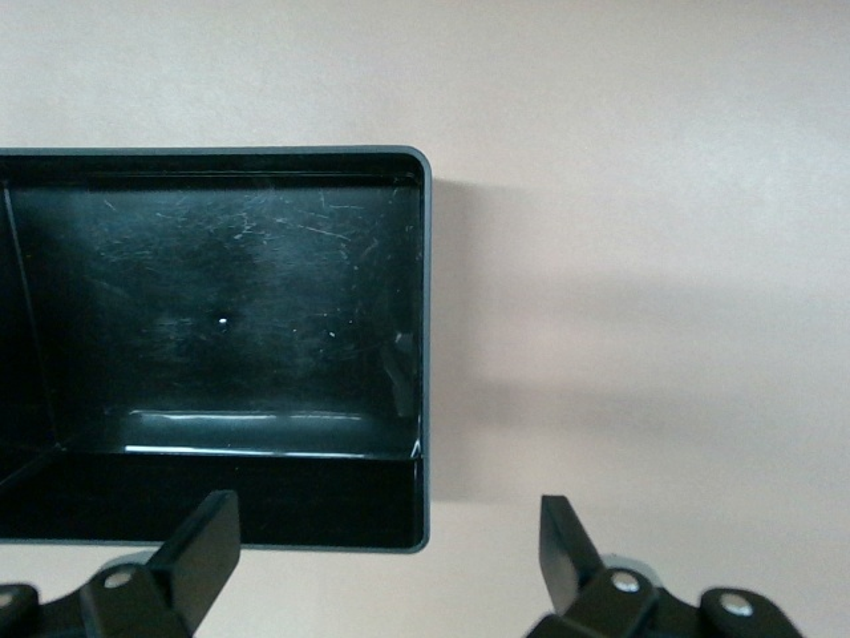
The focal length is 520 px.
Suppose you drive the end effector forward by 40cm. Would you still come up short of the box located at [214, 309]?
no

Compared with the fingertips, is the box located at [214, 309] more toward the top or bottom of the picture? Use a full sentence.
The box located at [214, 309] is closer to the top edge than the fingertips.

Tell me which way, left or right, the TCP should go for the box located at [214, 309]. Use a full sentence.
Relative to the gripper, the box located at [214, 309] is on the left.

